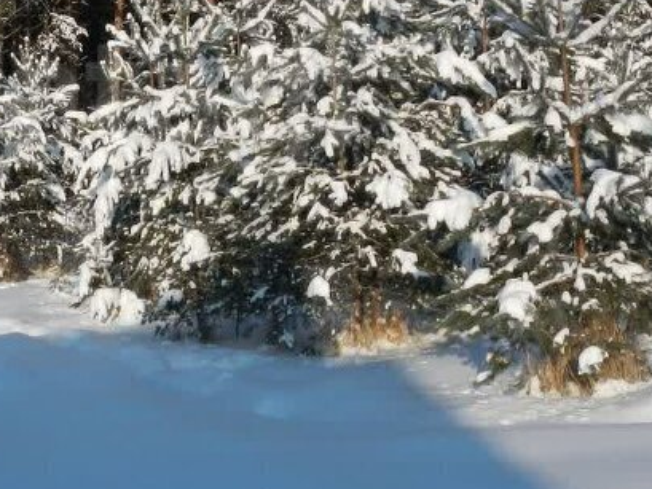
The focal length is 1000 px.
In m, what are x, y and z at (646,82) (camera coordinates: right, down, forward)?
(2.60, -1.35, 8.60)

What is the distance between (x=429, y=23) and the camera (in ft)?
34.1

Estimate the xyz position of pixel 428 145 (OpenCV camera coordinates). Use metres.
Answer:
(1.00, -1.00, 10.19)

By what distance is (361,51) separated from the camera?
33.7ft

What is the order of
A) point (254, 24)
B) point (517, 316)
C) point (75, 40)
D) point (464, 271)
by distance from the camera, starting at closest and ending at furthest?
point (517, 316) → point (464, 271) → point (254, 24) → point (75, 40)

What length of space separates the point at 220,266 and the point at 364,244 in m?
1.75

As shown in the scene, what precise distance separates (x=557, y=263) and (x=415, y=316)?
11.8ft

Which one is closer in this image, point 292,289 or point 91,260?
point 292,289

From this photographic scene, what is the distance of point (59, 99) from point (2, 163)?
1.66 meters

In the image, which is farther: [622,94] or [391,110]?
[391,110]

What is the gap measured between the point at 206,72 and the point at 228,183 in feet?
6.15

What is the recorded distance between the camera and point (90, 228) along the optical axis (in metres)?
14.2

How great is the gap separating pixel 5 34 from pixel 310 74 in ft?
61.9

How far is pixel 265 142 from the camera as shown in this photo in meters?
10.3

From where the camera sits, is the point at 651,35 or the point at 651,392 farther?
the point at 651,35

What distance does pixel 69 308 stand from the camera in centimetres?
1404

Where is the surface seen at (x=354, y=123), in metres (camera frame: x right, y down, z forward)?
(0.27, -1.21, 10.02)

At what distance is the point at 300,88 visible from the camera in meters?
10.5

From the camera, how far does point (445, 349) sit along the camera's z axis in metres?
10.3

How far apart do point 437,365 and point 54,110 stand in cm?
1064

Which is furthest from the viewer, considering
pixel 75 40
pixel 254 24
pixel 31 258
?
pixel 75 40

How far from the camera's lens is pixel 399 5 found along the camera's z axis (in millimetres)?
10569

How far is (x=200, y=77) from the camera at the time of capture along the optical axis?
498 inches
